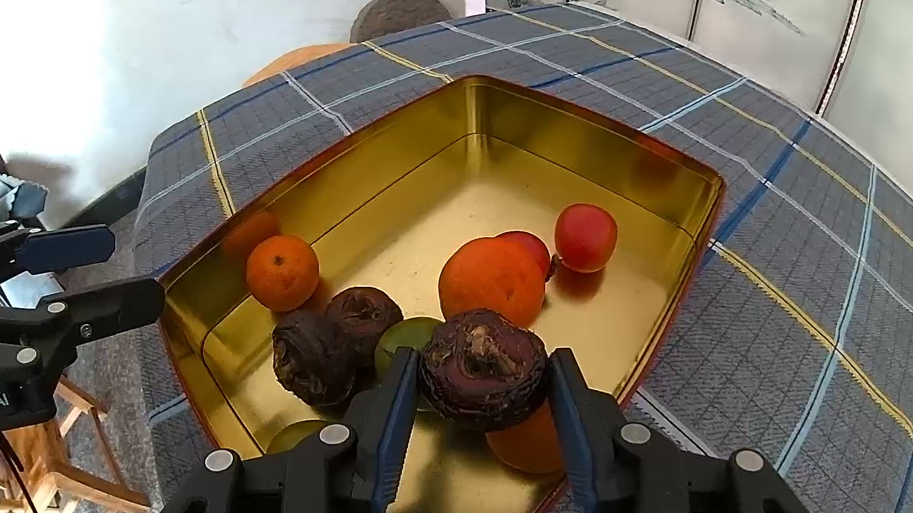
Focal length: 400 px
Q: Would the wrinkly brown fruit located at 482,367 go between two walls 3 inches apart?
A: Yes
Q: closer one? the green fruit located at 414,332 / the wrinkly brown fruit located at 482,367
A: Closer: the wrinkly brown fruit
